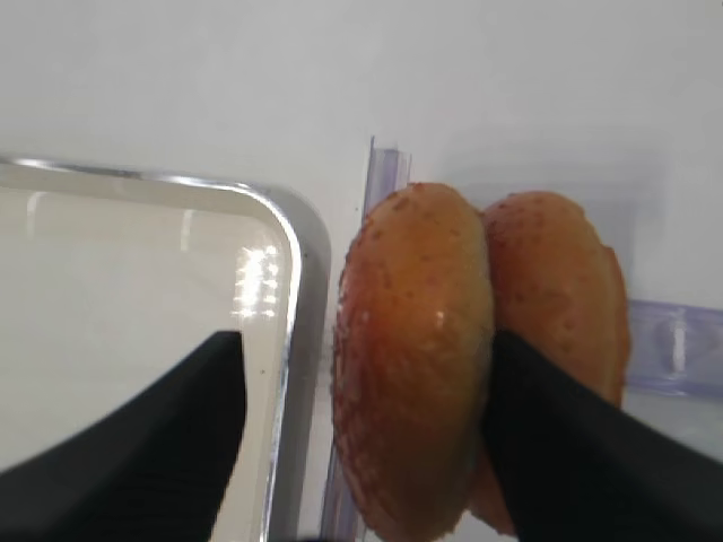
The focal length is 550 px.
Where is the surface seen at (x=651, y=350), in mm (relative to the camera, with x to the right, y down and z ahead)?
(108, 37, 210)

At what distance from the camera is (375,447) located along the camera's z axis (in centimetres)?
11.6

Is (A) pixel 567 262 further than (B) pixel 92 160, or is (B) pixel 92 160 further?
(B) pixel 92 160

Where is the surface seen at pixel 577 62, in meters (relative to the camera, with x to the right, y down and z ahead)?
(0.082, -0.073, 0.214)

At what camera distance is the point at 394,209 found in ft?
0.436

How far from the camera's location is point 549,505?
8.6cm

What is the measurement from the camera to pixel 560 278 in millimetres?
126

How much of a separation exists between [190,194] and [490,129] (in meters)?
0.118

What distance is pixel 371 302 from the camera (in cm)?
12.0

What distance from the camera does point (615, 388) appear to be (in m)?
0.123

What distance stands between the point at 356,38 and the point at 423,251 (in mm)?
136

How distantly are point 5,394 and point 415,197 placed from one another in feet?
0.649

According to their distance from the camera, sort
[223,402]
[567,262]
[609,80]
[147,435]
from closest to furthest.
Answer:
[147,435], [223,402], [567,262], [609,80]

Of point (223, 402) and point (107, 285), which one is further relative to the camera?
point (107, 285)

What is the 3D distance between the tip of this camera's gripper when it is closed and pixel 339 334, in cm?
1.5

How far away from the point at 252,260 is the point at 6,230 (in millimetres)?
103

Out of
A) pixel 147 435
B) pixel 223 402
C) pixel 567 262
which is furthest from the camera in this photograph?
pixel 567 262

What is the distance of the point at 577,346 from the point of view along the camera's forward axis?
0.396ft

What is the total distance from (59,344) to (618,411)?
21.5cm

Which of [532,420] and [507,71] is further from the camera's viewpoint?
[507,71]

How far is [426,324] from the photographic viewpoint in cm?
10.8

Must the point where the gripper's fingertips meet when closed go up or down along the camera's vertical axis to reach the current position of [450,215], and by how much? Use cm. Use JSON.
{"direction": "up", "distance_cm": 3.4}

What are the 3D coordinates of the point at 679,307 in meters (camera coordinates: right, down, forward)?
(0.118, 0.020, 0.209)

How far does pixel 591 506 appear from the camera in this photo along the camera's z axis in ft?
0.231

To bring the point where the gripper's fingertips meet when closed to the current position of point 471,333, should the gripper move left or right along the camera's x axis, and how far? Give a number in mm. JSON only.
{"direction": "right", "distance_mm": 21}

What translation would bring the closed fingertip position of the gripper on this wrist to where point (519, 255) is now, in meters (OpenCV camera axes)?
(0.038, -0.025, 0.012)

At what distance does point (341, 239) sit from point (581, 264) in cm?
11.2
